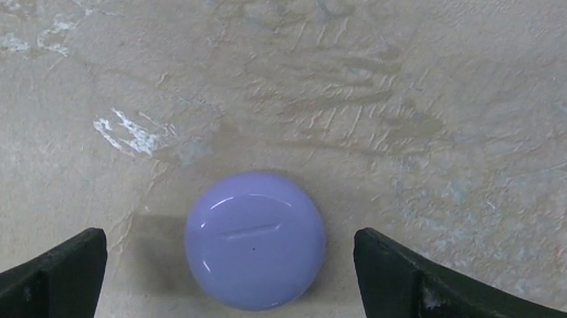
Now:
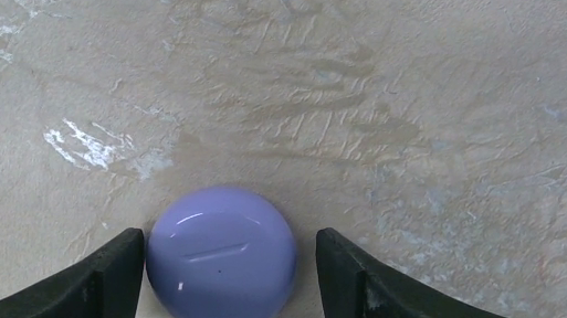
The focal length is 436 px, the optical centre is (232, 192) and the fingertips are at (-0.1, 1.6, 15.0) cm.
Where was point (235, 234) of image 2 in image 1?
[269, 215]
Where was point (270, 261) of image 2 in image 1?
[300, 241]
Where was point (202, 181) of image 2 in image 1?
[240, 168]
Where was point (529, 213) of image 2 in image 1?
[545, 204]
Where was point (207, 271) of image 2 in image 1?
[242, 248]
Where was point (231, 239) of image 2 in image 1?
[265, 219]
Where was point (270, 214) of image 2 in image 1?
[301, 199]
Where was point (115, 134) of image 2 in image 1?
[160, 123]
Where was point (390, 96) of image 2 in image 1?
[416, 92]
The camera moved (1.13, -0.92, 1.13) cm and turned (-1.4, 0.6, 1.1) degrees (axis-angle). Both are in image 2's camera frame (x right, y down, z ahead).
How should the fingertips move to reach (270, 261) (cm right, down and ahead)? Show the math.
Same point in image 1: (300, 241)
Lens distortion: small
With the camera's turn undone = (300, 241) rotated by (1.4, -0.6, -1.1) degrees = (296, 229)
Shift in y = 229 − 261 = -32 px
Pixels from centre = 229 − 192 = 37 px
Depth = (focal length × move down − pixels from centre × move ahead) / shift = (436 × (-0.92) − 37 × 1.13) / (-32) = (-401.12 − 41.81) / (-32) = -442.93 / (-32) = 13.8 cm
Right of the camera = (x − centre x) × depth / focal length = (270 − 232) × 13.8 / 436 = 1.2 cm
Down from the camera = (y − centre y) × depth / focal length = (261 − 192) × 13.8 / 436 = 2.2 cm
Offset = (right, down, depth) − fingertips = (1.2, 2.2, 13.8) − (-0.1, 1.6, 15.0) = (1.3, 0.6, -1.2) cm
If I closed now, would that point be between the fingertips? yes
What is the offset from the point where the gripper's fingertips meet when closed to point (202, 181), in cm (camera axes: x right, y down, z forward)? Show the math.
Same point in image 1: (240, 168)
Lens distortion: small
With the camera's turn undone = (240, 168) rotated by (1.4, -0.6, -1.1) degrees = (235, 157)
Shift in x = 235 − 202 = 33 px
Pixels from centre = 235 − 232 = 3 px
Depth = (focal length × move right − pixels from centre × move ahead) / shift = (436 × 1.13 − 3 × 1.13) / 33 = (492.68 − 3.39) / 33 = 489.29 / 33 = 14.8 cm
Right of the camera = (x − centre x) × depth / focal length = (202 − 232) × 14.8 / 436 = -1.0 cm
Down from the camera = (y − centre y) × depth / focal length = (181 − 192) × 14.8 / 436 = -0.4 cm
Offset = (right, down, depth) − fingertips = (-1.0, -0.4, 14.8) − (-0.1, 1.6, 15.0) = (-0.9, -2.0, -0.2) cm
If I closed now, would that point be between the fingertips? maybe
